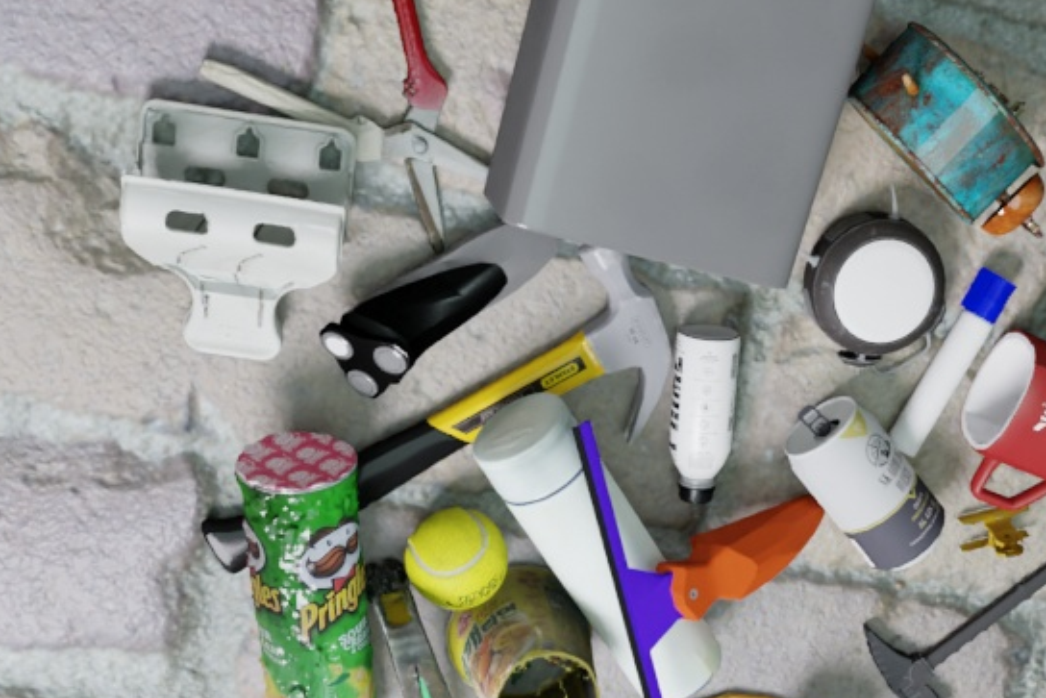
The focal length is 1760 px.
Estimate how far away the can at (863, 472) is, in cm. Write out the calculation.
Opposite edges: (806, 407), (919, 557)
Actual size ≈ 12.6 cm
Size in the image = √((919 - 806)² + (557 - 407)²) = 188 px
Distance = focal length · actual size / size in the image = 1760 · 12.6 / 188 = 118.0 cm
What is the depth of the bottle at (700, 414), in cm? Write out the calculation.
Opposite edges: (709, 325), (694, 504)
Actual size ≈ 11.8 cm
Size in the image = √((709 - 694)² + (504 - 325)²) = 180 px
Distance = focal length · actual size / size in the image = 1760 · 11.8 / 180 = 115.4 cm
